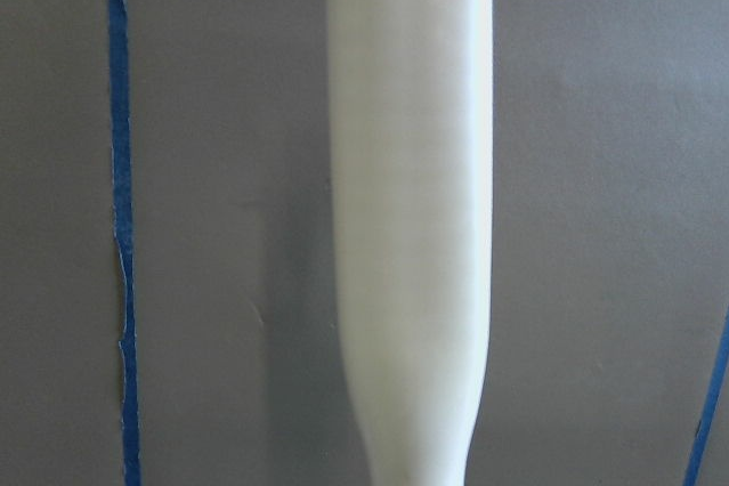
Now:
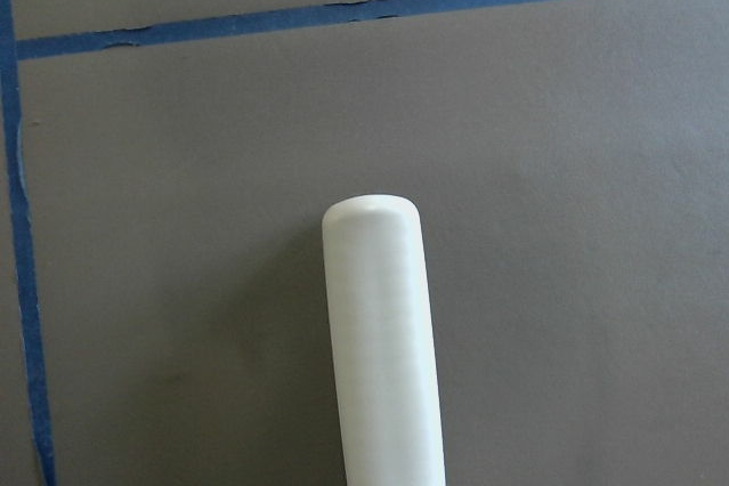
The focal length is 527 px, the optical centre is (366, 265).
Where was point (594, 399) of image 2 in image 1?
[568, 271]
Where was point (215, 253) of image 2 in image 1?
[298, 101]
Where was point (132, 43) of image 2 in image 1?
out of view
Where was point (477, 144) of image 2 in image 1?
[535, 49]
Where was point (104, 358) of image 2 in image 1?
[187, 177]
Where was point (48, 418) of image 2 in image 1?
[131, 221]
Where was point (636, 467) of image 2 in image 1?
[582, 322]
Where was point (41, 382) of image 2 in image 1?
[127, 189]
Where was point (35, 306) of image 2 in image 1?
[127, 119]
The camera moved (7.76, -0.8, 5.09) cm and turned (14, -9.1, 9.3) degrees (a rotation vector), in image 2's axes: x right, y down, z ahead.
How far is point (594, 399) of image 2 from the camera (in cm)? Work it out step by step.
Same point in image 1: (568, 271)
Lens distortion: small
Corrected for the turn = (568, 271) rotated by (-14, 9.1, -9.3) degrees = (687, 364)
Disparity in x = 687 - 594 = 93 px
Pixels from centre = 687 - 366 = 321 px
Depth = (focal length * move right - pixels from centre * move ahead) / disparity = (527 * 7.76 - 321 * 5.09) / 93 = (4089.52 - 1633.89) / 93 = 2455.63 / 93 = 26.4 cm
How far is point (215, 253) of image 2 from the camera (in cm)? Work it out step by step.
Same point in image 1: (298, 101)
Lens distortion: small
Corrected for the turn = (298, 101) rotated by (-14, 9.1, -9.3) degrees = (369, 241)
Disparity in x = 369 - 215 = 154 px
Pixels from centre = 369 - 366 = 3 px
Depth = (focal length * move right - pixels from centre * move ahead) / disparity = (527 * 7.76 - 3 * 5.09) / 154 = (4089.52 - 15.27) / 154 = 4074.25 / 154 = 26.5 cm
